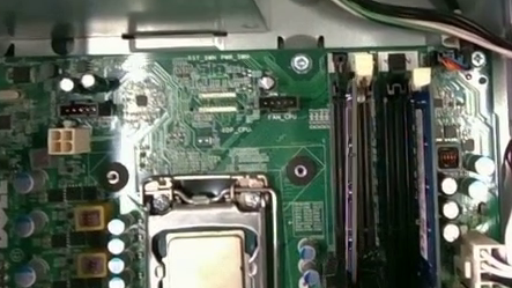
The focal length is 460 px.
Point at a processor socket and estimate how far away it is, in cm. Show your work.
Position in the image: (205, 282)
Edge pixels: (164, 275), (247, 275)
Span in pixels = 247 − 164 = 83 px
Real span ≈ 3.2 cm
Depth = focal length × real span / span in pixels = 460 × 3.2 / 83 = 17.7 cm
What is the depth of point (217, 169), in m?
0.185
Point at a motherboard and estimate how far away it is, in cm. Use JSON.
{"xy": [143, 196], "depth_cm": 18.0}
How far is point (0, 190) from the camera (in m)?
0.182
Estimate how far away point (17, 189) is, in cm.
17.4
